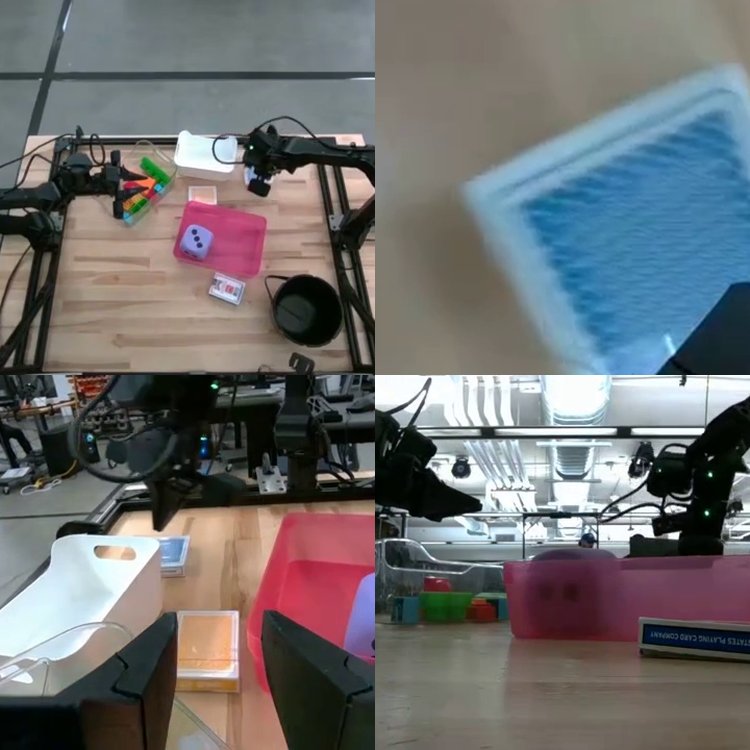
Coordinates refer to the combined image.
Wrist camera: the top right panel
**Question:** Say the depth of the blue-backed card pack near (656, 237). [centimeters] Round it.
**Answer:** About 16 cm

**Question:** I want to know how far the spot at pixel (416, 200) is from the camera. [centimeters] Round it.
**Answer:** About 16 cm

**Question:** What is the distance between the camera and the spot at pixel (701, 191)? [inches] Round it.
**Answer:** About 6 in

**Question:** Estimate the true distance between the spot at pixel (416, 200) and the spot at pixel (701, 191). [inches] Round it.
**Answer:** About 3 in

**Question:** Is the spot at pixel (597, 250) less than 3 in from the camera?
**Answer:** No

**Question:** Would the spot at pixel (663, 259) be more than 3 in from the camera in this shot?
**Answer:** Yes

